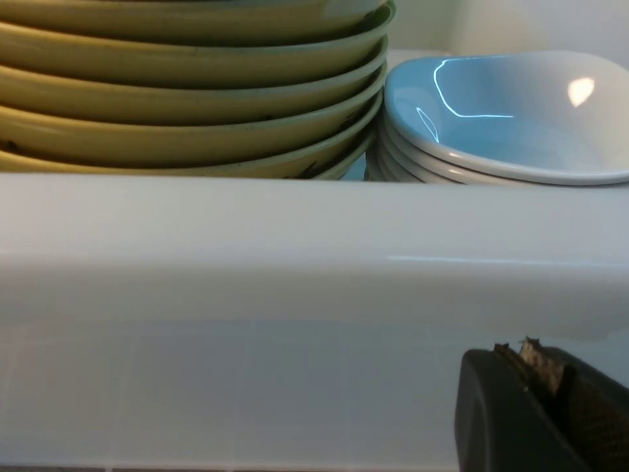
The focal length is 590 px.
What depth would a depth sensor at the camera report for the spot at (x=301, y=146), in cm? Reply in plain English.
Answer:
Somewhere near 23.2 centimeters.
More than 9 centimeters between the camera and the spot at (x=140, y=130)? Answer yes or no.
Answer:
yes
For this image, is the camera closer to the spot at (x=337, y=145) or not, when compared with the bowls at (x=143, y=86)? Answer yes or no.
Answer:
no
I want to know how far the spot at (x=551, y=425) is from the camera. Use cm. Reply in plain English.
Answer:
I'd say 9.1 centimeters.
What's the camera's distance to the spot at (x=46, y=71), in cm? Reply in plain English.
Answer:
19.1 centimeters or so.
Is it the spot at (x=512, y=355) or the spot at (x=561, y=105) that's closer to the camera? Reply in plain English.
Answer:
Looks like the spot at (x=512, y=355).
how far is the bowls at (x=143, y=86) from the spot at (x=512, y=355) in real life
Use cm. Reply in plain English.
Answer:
roughly 14.3 centimeters
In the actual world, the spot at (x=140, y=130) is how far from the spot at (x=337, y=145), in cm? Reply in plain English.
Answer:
Around 8.9 centimeters, point to point.
